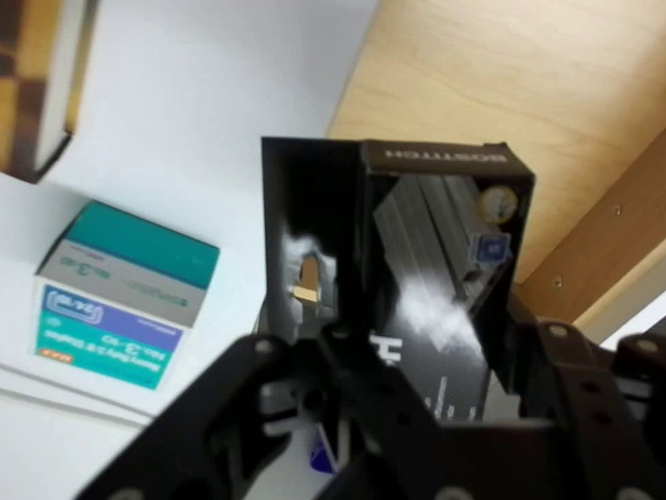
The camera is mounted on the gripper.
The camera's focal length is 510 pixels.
camera to pixel (231,311) distance pls
Options: 568 mm | 317 mm
=> 317 mm
camera to pixel (198,81) distance pls
Options: 216 mm | 93 mm | 142 mm
=> 216 mm
camera to pixel (275,44) distance pls
Options: 434 mm | 95 mm | 203 mm
=> 203 mm
camera to pixel (359,252) distance pls
Options: 89 mm | 137 mm
=> 137 mm
